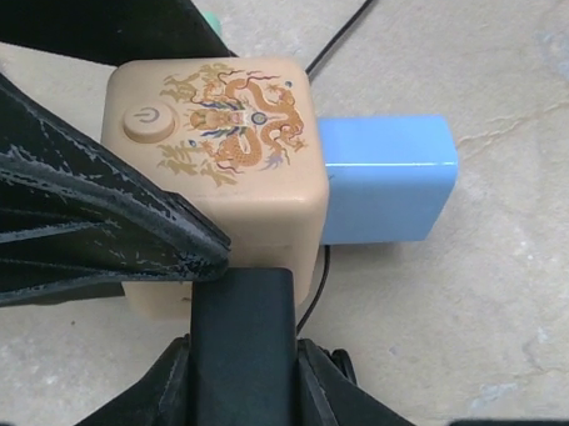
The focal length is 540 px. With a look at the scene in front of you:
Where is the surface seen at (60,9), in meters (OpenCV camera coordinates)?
(-0.058, -0.053, 0.141)

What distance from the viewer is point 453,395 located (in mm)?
193

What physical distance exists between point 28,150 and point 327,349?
14.3 centimetres

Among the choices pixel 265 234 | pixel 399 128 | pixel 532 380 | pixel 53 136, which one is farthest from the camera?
pixel 532 380

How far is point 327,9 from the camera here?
232mm

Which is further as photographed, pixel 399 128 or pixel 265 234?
pixel 399 128

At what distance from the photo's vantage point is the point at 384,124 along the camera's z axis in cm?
16.5

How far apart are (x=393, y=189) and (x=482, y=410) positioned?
0.092m

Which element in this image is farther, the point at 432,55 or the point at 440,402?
the point at 432,55

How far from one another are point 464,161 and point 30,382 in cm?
18.9

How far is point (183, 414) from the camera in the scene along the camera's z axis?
105mm

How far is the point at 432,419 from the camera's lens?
0.191 m

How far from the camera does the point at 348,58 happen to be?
0.226 meters

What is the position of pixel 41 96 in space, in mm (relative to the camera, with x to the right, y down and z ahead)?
(-105, -50, 233)

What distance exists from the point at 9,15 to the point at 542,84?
18.8 cm

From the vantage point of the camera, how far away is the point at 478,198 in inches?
8.23

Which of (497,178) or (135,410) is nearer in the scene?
(135,410)

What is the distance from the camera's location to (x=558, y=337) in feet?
0.640

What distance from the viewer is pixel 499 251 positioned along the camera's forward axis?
0.204 meters

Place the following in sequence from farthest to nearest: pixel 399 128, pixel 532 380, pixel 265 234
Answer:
1. pixel 532 380
2. pixel 399 128
3. pixel 265 234

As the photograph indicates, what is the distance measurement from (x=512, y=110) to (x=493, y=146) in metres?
0.016

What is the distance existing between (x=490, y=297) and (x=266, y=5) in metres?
0.148

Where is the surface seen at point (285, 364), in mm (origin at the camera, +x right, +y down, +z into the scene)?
(0, 34, 121)
